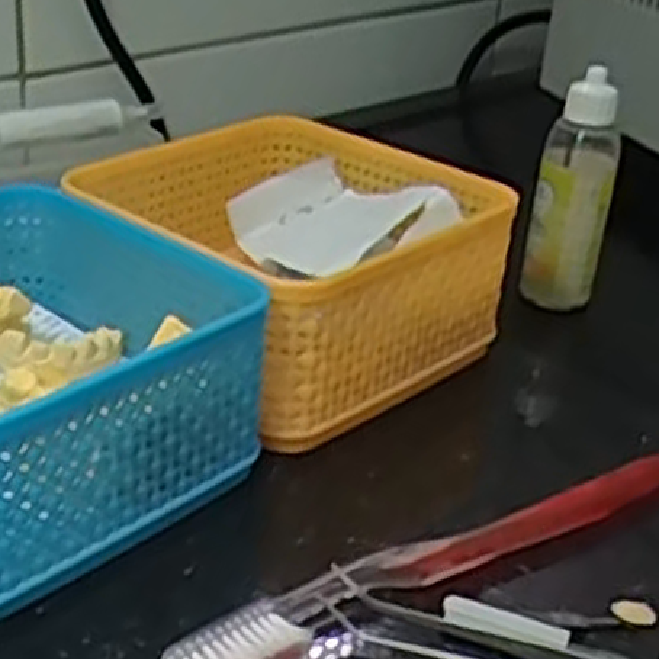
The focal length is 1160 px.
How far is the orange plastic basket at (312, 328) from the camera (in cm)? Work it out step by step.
Endpoints: (62, 188), (517, 191)
Actual span ~ 17.3 cm
Span in the image = sqrt((517 - 62)**2 + (191 - 188)**2) = 455 px
Distance = focal length * actual span / span in the image = 1160 * 17.3 / 455 = 44.1 cm
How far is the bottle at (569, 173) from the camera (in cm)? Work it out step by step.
Endpoints: (600, 64), (551, 311)
Actual span ~ 11.4 cm
Span in the image = sqrt((600 - 551)**2 + (311 - 64)**2) = 252 px
Distance = focal length * actual span / span in the image = 1160 * 11.4 / 252 = 52.5 cm
